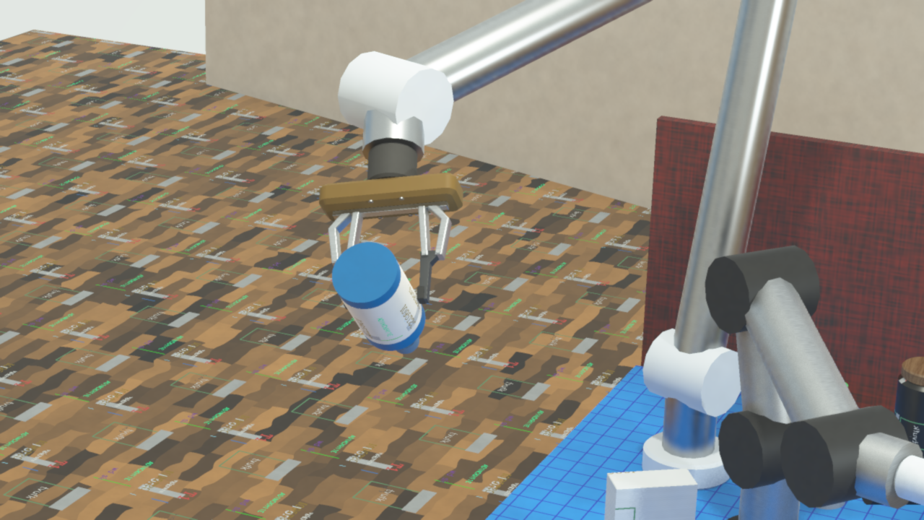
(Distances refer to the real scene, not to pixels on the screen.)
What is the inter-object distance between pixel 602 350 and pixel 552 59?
149.6cm

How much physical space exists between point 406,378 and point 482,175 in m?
1.688

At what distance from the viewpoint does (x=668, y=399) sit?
253.9 cm

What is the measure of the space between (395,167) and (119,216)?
3.959 m

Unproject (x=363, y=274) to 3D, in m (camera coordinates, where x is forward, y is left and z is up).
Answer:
(2.031, 0.100, -0.014)

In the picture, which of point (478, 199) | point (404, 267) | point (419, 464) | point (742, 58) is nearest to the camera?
point (742, 58)

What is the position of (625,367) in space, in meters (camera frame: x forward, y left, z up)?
(5.006, -0.409, -0.270)

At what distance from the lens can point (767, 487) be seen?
2.299 metres

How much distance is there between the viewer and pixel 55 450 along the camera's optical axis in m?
4.463

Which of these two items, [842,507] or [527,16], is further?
[842,507]

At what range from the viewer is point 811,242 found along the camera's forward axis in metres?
2.813

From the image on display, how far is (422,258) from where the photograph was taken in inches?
83.32

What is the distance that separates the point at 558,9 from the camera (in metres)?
2.266

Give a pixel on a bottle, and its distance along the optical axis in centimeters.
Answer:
(379, 297), 201.5 centimeters

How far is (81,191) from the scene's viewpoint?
244.33 inches

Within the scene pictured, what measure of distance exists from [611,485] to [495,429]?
8.187ft

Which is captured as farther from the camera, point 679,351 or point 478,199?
point 478,199

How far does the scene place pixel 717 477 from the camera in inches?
99.91
